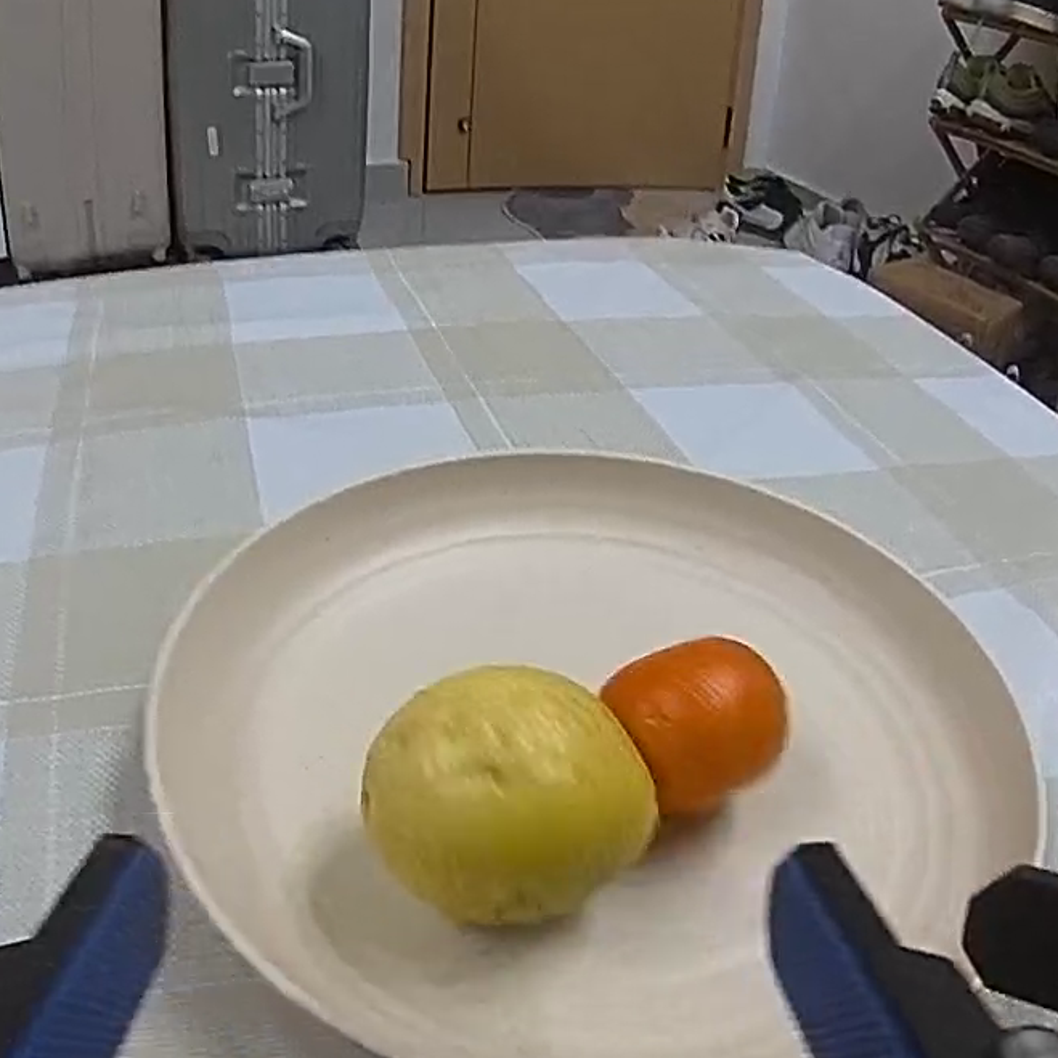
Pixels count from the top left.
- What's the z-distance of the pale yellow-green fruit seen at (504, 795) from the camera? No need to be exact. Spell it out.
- seven inches
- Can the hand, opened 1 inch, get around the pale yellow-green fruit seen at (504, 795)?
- no
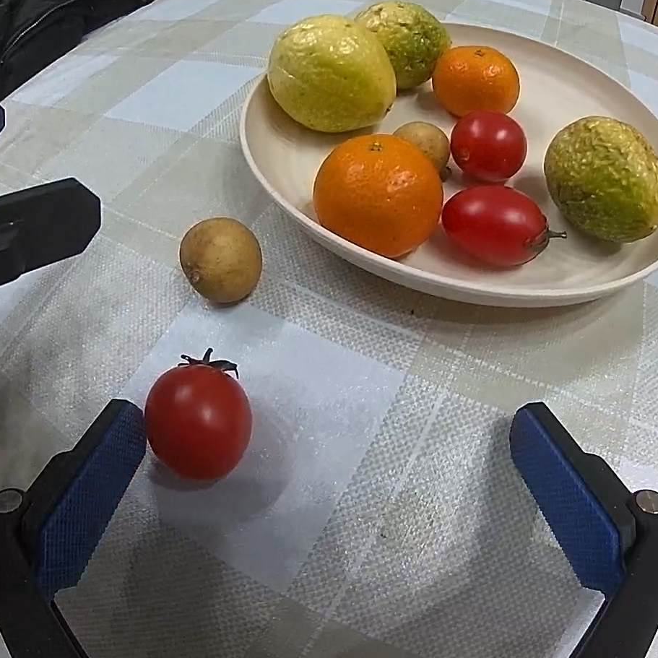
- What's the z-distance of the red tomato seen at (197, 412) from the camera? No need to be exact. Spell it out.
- four inches
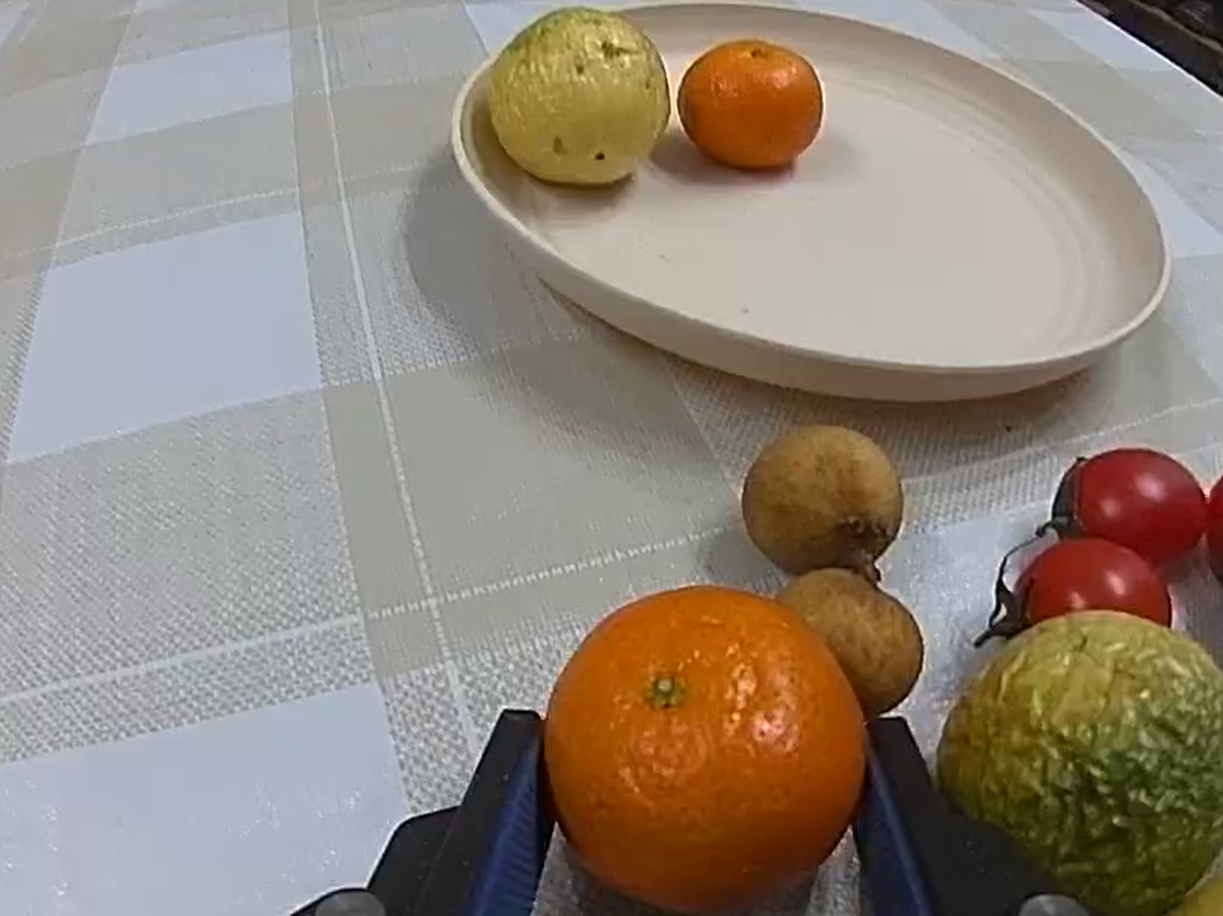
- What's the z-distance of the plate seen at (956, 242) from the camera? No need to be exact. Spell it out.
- eleven inches
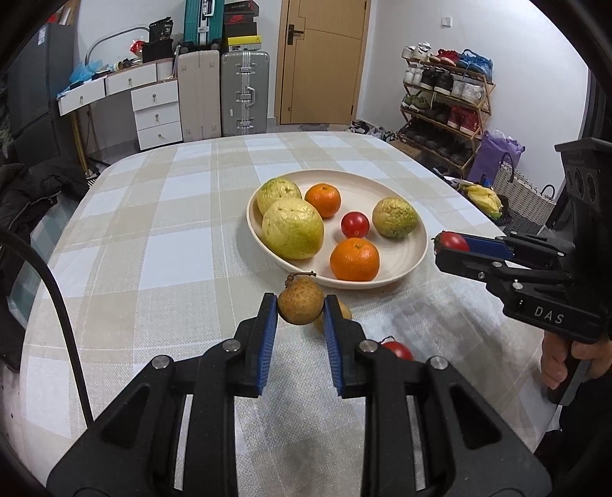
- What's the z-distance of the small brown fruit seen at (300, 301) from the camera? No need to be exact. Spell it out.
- five inches
